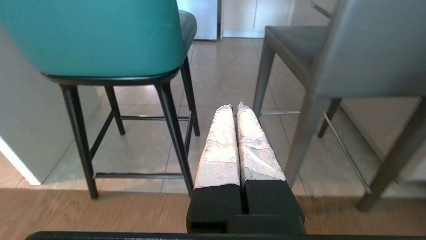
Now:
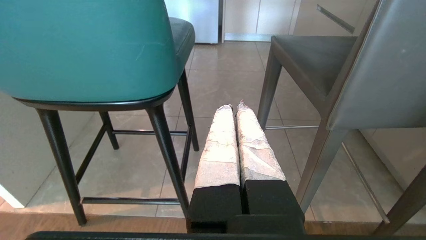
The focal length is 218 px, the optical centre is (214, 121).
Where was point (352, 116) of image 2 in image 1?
[329, 85]
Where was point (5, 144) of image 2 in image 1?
[25, 125]
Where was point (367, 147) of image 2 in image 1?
[356, 133]
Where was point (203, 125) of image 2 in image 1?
[204, 114]
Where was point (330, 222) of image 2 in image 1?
[320, 197]
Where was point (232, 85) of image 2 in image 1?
[231, 77]
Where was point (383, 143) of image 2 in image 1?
[370, 127]
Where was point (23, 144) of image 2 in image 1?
[40, 126]
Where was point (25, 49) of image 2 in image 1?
[61, 29]
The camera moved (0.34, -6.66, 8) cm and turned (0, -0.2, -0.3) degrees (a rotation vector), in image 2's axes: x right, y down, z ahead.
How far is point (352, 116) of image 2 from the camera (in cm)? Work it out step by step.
Match in image 1: (329, 85)
Lens distortion: small
With the camera's turn undone = (329, 85) rotated by (0, 0.2, 0.3) degrees = (330, 86)
Parallax in y = 86 - 116 = -30 px
Pixels from centre = 86 - 121 = -35 px
Depth = (focal length × move down - pixels from centre × move ahead) / parallax = (218 × (-6.66) - (-35) × 8) / (-30) = (-1451.88 - (-280)) / (-30) = -1171.88 / (-30) = 39.1 cm
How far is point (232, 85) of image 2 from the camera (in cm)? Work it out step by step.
Match in image 1: (231, 77)
Lens distortion: small
With the camera's turn undone = (231, 77) rotated by (0, 0.2, 0.3) degrees = (232, 77)
Parallax in y = 77 - 85 = -8 px, too small to triangulate
Estimated depth ≈ 158.2 cm
